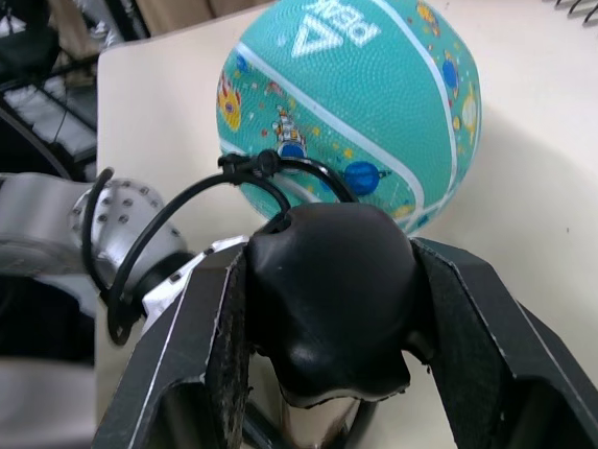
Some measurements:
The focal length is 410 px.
What's the range from the camera to the black handle near [329, 283]?
1. 33.9 centimetres 2. 8.0 centimetres 3. 16.4 centimetres
2.

Hey, which is nearer the camera, pixel [92, 201] or pixel [292, 335]?
1. pixel [92, 201] 2. pixel [292, 335]
2.

What's the distance to pixel [373, 38] from the camera position?
1. 20.7 centimetres 2. 10.1 centimetres
1.

For this photo, is pixel [450, 349] or pixel [412, 159] closer to the camera?
1. pixel [412, 159] 2. pixel [450, 349]
2.

how far away is the black handle near [329, 283] from pixel [450, 349]
1. 4.6 centimetres 2. 1.4 centimetres 3. 0.7 centimetres 4. 2.5 centimetres
4.

How far is pixel [450, 385] from where the picture was taken?
1. 4.6 centimetres 2. 7.3 centimetres 3. 18.6 centimetres 4. 11.7 centimetres
2.

Give me the depth of pixel [137, 225].
1. 12.2 centimetres 2. 50.0 centimetres 3. 6.1 centimetres 4. 24.7 centimetres
4.

